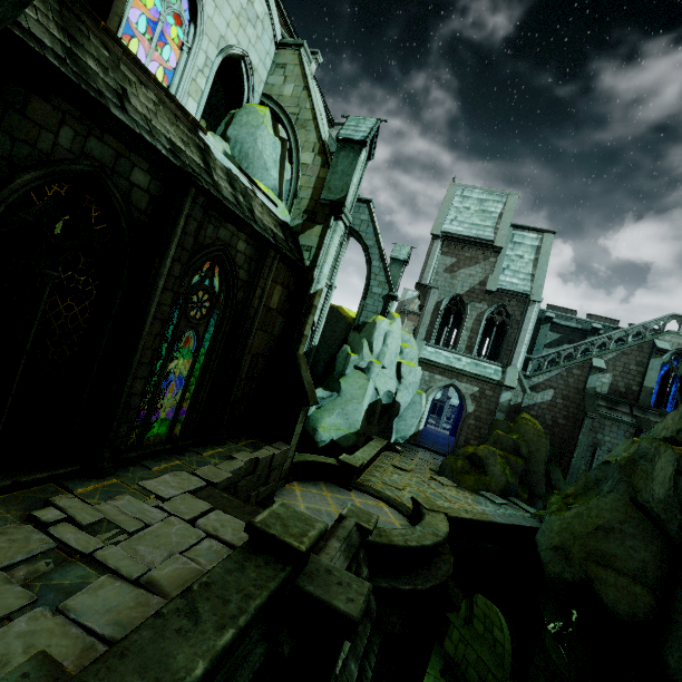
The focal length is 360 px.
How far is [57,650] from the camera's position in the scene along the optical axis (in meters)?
3.39

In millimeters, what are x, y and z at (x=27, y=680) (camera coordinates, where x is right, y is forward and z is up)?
(-2680, 3072, -2899)

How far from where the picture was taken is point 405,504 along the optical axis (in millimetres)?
13836

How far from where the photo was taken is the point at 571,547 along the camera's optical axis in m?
11.3

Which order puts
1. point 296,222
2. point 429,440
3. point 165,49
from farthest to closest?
1. point 429,440
2. point 165,49
3. point 296,222

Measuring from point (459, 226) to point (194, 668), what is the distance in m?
29.4

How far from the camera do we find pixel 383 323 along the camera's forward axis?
21.9 meters

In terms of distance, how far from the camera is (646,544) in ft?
33.1

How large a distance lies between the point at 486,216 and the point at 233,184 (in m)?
24.5

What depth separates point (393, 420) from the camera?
23343mm

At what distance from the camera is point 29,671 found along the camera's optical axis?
3.14m

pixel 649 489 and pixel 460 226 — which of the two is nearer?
pixel 649 489

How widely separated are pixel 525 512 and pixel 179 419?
1726cm

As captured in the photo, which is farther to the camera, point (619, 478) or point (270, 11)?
point (270, 11)

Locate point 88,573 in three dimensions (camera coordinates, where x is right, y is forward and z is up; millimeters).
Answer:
(-3054, 4346, -2813)

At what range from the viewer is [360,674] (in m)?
6.48

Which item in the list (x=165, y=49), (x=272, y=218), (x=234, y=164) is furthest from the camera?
(x=165, y=49)

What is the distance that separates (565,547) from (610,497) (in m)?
2.19

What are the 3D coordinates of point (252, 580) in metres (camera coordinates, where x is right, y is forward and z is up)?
(-1.01, 4.07, -2.72)

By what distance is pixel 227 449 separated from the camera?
9.72 meters

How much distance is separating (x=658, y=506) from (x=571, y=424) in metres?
16.6

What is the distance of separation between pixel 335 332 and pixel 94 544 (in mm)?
20749

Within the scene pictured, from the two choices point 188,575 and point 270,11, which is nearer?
point 188,575
